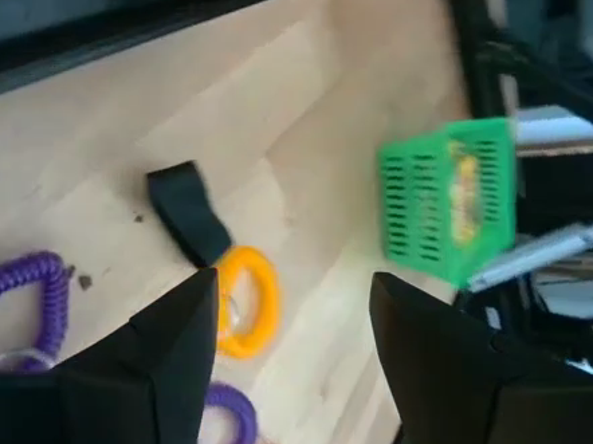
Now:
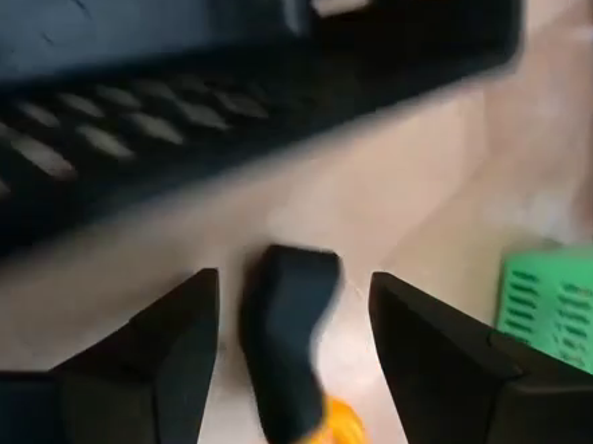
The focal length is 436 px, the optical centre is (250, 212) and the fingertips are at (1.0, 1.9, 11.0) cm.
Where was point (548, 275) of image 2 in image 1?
[407, 156]
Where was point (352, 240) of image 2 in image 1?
[223, 149]
